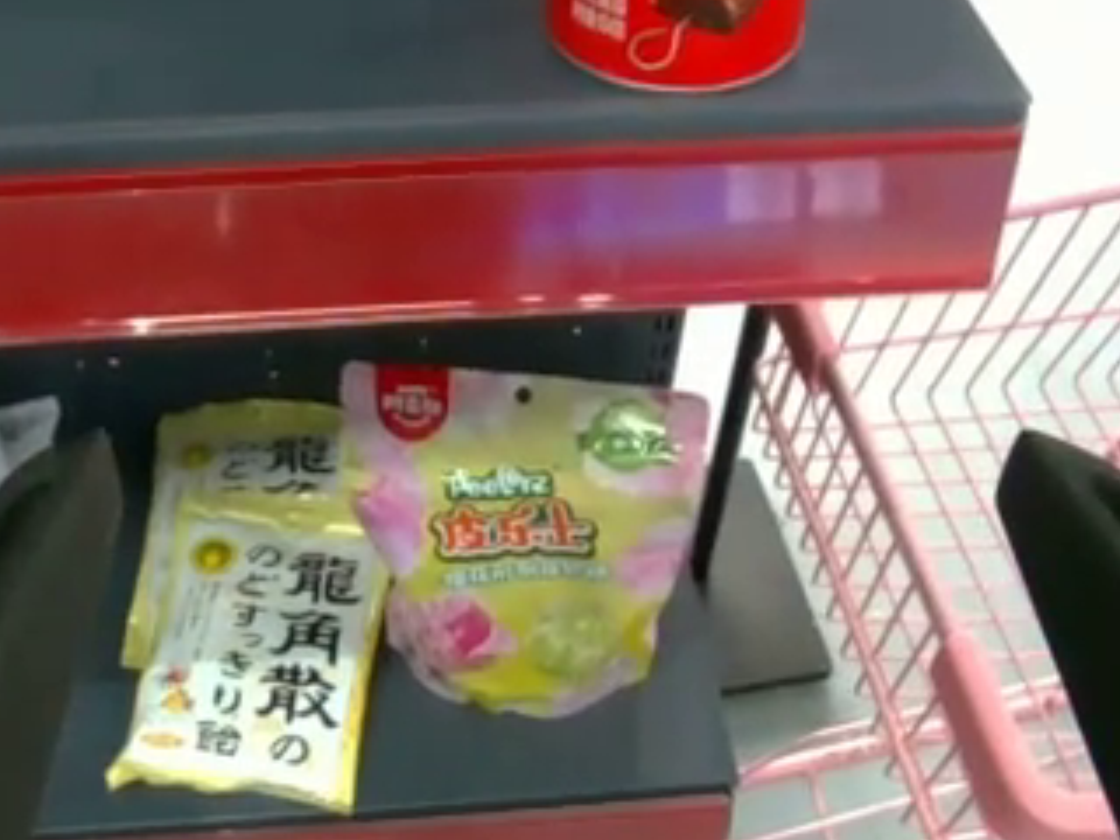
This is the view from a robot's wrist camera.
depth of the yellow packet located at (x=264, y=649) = 63.5 cm
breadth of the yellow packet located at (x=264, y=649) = 12.1 cm
